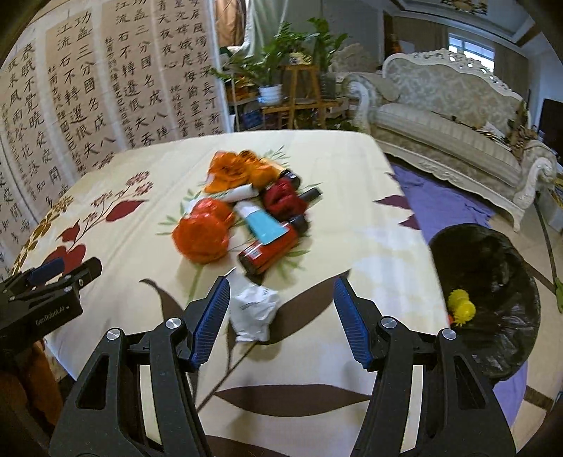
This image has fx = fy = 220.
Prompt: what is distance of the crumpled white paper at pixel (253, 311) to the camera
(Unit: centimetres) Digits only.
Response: 13.2

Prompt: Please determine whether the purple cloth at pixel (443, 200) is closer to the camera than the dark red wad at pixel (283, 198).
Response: No.

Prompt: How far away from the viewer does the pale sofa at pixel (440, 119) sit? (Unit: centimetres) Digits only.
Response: 112.0

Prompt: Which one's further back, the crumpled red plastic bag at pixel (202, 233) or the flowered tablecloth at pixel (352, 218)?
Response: flowered tablecloth

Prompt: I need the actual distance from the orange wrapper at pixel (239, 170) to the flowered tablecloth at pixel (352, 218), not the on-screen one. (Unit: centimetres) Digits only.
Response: 13.6

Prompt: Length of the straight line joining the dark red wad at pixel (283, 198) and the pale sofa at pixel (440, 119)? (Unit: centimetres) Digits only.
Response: 164.7

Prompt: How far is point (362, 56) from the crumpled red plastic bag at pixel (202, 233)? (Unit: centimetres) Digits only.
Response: 412.7

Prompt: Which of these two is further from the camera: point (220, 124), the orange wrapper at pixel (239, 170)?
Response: point (220, 124)

